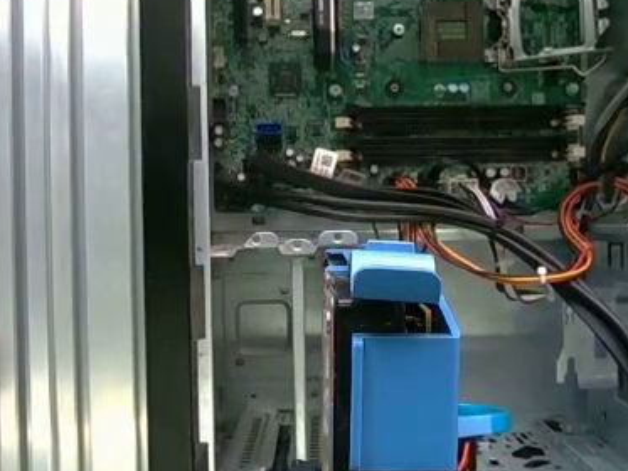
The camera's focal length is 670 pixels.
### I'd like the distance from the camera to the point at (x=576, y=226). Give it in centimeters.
I'd estimate 41.1 cm.

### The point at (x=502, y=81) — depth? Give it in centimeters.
About 43.1 cm.

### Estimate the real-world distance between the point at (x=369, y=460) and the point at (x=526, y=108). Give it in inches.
Best guess: 13.9 in.

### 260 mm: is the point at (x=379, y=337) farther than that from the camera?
No.

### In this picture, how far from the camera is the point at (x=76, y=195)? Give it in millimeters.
About 452 mm from the camera.

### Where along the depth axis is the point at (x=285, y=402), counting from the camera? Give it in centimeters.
About 44.8 cm from the camera.

